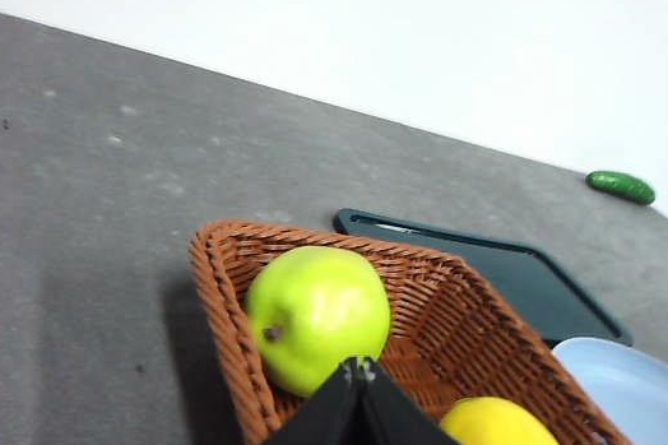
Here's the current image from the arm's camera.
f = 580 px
(1) In the camera image, does the lemon fail to be on the gripper's right?
Solution: no
(2) Relative to the lemon, is steering to the right a move away from or toward it?
Solution: toward
